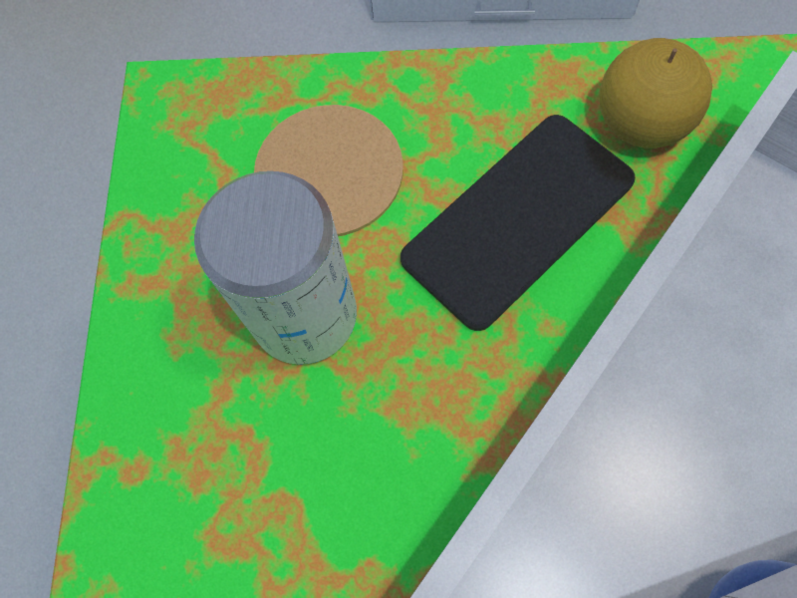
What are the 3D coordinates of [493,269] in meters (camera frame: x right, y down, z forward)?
(0.059, -0.018, 0.444)

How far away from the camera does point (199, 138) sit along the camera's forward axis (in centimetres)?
49.8

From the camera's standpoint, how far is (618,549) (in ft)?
1.276

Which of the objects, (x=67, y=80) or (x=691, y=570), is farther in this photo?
(x=67, y=80)

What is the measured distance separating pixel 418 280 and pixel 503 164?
98 millimetres

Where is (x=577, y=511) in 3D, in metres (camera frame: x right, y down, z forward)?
(0.099, 0.118, 0.397)

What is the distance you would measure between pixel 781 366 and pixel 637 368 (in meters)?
0.084

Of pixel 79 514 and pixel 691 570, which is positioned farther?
pixel 79 514

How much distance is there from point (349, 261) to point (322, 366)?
0.071 m

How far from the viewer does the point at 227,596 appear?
1.285ft

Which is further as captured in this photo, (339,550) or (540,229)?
(540,229)

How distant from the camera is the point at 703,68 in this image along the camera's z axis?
0.433m

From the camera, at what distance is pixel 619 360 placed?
0.426m

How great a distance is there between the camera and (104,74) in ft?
5.531

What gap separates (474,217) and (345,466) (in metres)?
0.174

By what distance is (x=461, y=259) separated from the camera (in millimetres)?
448

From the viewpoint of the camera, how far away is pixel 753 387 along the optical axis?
417 millimetres
